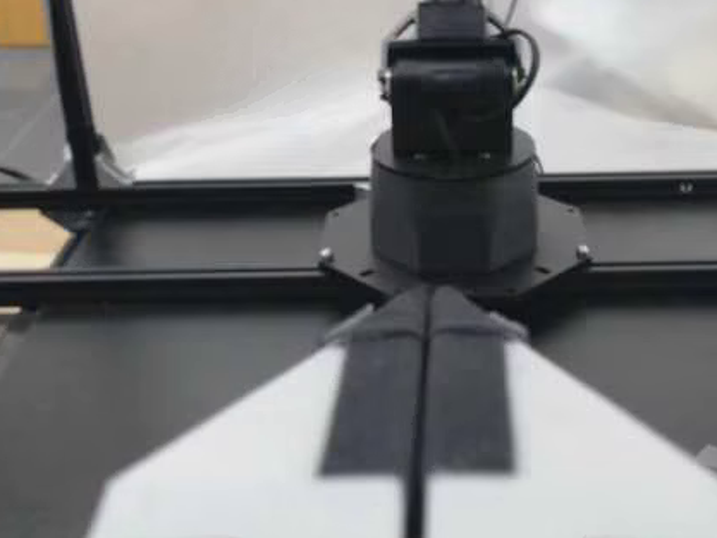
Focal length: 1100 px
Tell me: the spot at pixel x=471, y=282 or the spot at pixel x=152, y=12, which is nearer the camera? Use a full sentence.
Comparing the spot at pixel x=471, y=282 with the spot at pixel x=152, y=12, the nearer to the camera is the spot at pixel x=471, y=282.
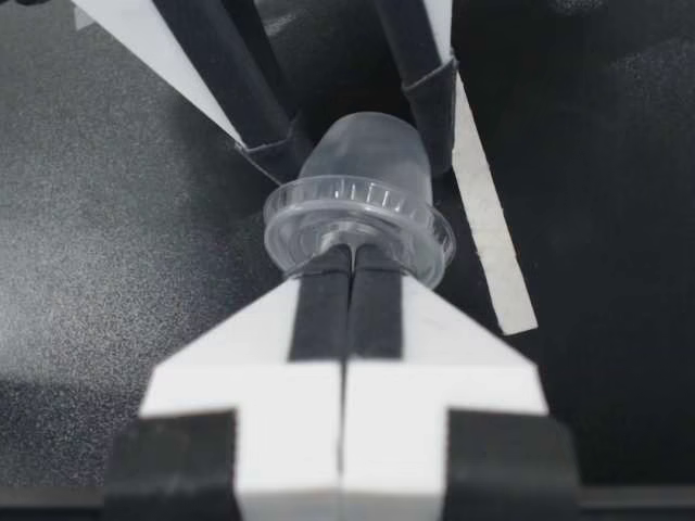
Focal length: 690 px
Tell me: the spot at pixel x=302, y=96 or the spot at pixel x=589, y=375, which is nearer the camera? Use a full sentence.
Comparing the spot at pixel x=302, y=96 with the spot at pixel x=589, y=375, the nearer to the camera is the spot at pixel x=589, y=375.
